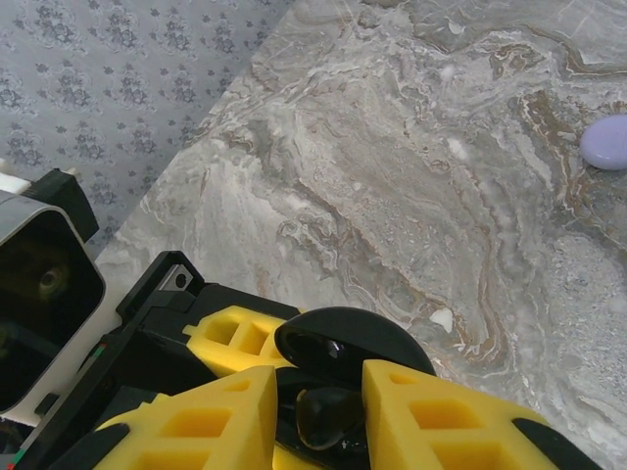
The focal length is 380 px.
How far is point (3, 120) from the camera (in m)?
0.528
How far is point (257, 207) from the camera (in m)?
0.508
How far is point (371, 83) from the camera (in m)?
0.500
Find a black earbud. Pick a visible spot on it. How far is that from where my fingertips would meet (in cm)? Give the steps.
Where the fingertips would meet: at (319, 380), depth: about 9.3 cm
Black earbud: at (328, 416), depth: about 9.0 cm
Forward = object depth - fingertip depth = 9.0 - 9.3 = -0.3 cm
Right of the fingertips: about 0.2 cm
Down from the fingertips: about 0.8 cm
Distance = sqrt(forward^2 + right^2 + down^2) = sqrt((-0.3)^2 + 0.2^2 + 0.8^2) = 0.9 cm
